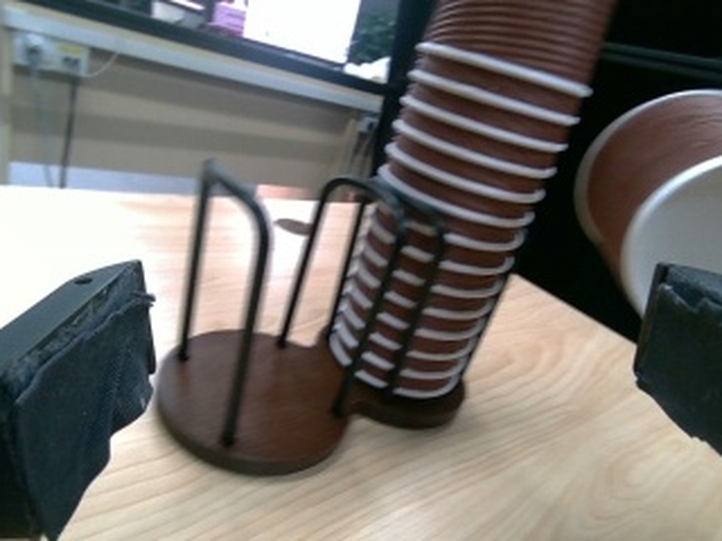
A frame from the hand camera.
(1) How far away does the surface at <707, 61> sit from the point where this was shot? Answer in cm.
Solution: 106.1 cm
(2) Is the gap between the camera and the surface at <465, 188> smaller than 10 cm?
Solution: no
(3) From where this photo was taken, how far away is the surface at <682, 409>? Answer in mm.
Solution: 84 mm
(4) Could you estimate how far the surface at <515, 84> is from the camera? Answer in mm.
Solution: 225 mm
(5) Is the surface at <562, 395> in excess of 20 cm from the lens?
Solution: yes
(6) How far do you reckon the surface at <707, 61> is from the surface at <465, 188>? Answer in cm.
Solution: 114.2 cm
